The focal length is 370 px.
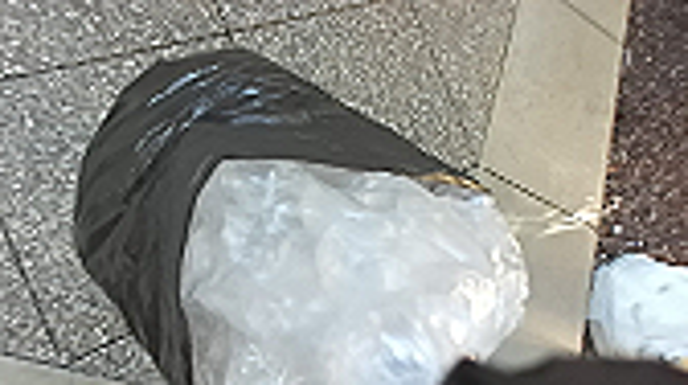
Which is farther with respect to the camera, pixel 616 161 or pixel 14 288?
pixel 616 161

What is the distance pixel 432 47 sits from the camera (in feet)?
3.82

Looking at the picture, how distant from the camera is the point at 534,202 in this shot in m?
1.22

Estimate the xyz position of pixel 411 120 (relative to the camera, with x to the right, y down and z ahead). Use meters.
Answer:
(0.199, -0.212, 1.093)

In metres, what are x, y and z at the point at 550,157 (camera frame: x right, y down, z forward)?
(0.719, -0.123, 1.290)

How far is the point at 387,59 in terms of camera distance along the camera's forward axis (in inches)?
43.04

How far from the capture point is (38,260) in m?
0.72

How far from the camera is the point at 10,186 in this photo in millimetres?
718

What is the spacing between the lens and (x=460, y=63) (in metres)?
1.20

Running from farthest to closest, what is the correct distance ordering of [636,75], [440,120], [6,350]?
1. [636,75]
2. [440,120]
3. [6,350]

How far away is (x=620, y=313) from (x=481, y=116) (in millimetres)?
825

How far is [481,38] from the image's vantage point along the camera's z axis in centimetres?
125.1

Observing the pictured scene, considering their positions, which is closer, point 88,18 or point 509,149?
point 88,18

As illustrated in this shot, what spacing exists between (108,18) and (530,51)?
4.279 feet

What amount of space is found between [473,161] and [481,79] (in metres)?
0.29

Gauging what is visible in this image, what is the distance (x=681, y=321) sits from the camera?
3.922ft

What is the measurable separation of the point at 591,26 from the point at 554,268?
1.01 meters

